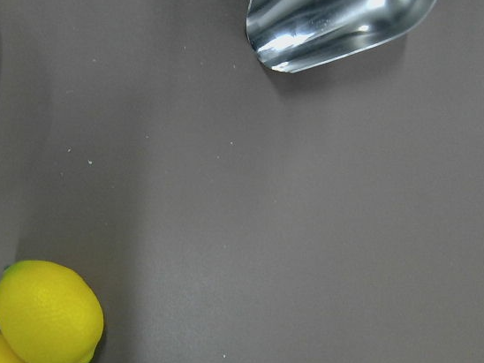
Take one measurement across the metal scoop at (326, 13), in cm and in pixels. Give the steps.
Real span ≈ 13.4 cm
Opposite edges: (247, 13), (427, 13)
Span in pixels = 427 - 247 = 180 px
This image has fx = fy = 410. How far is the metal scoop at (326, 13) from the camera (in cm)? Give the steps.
Distance = focal length · real span / span in pixels = 410 · 13.4 / 180 = 30.5 cm
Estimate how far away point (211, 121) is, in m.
0.342
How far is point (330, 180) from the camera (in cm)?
34.9
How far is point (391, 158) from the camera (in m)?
0.350
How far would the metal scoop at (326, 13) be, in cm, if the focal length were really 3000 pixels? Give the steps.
Distance = focal length · real span / span in pixels = 3000 · 13.4 / 180 = 223.3 cm
